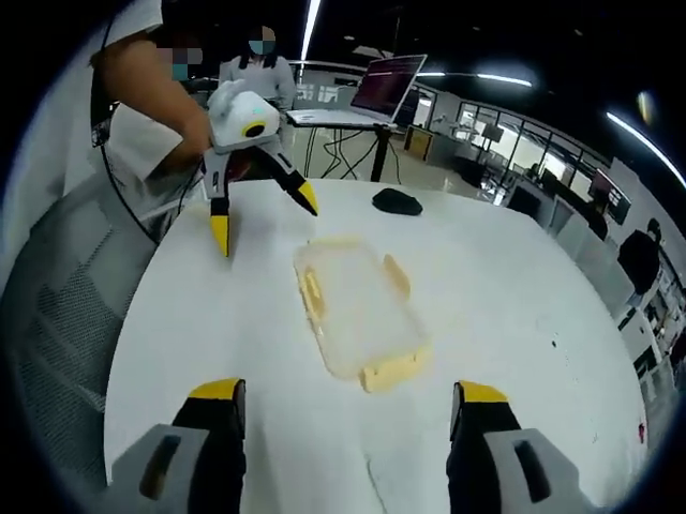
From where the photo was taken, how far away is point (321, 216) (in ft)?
1.217

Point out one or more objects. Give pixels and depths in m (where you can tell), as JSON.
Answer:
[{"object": "white table", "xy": [203, 321], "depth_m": 0.196}, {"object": "clear plastic food container", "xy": [354, 304]}, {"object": "laptop", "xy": [392, 87], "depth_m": 0.458}, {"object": "grey mesh chair", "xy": [54, 321]}]

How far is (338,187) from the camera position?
47.5 cm

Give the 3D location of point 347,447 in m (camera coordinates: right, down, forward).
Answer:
(0.003, 0.135, 0.138)

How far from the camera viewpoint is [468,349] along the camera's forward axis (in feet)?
0.713

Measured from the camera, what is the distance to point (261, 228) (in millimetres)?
324

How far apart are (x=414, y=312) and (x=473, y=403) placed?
17.5 centimetres

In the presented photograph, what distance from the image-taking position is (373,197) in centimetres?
42.3

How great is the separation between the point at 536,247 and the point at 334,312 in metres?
0.620

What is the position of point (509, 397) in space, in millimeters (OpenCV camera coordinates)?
(184, 139, 173)

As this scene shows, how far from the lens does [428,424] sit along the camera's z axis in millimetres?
156

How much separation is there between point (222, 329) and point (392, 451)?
191mm

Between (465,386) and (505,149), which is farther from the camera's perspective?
(505,149)

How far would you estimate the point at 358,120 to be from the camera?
50.4 centimetres

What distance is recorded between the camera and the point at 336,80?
11.977 feet

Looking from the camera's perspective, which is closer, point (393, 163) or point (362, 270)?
point (362, 270)

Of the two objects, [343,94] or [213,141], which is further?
[343,94]

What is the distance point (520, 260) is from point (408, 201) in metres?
0.289
